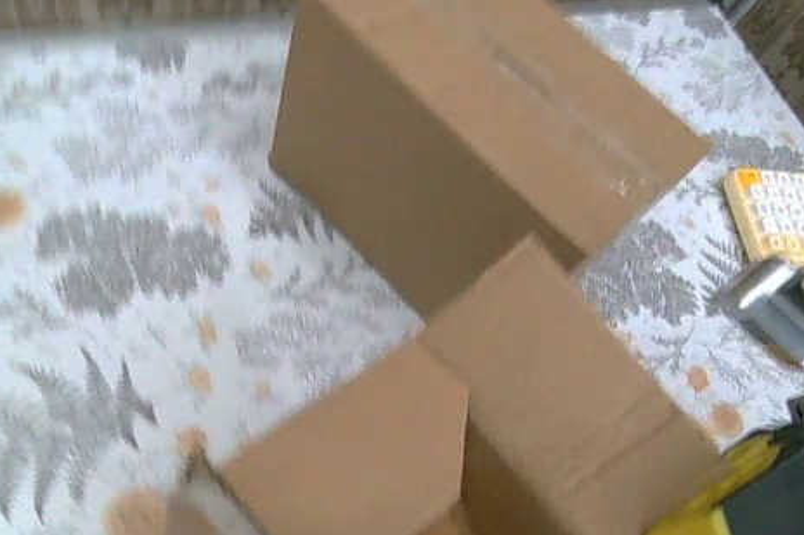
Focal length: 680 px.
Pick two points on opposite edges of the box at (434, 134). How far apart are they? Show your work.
Real size ≈ 20.3 cm
Opposite edges: (340, 229), (558, 12)
Size in the image = √((558 - 340)² + (229 - 12)²) = 308 px
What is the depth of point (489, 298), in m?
0.288
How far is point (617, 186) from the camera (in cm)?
37.5
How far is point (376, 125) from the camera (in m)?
0.411
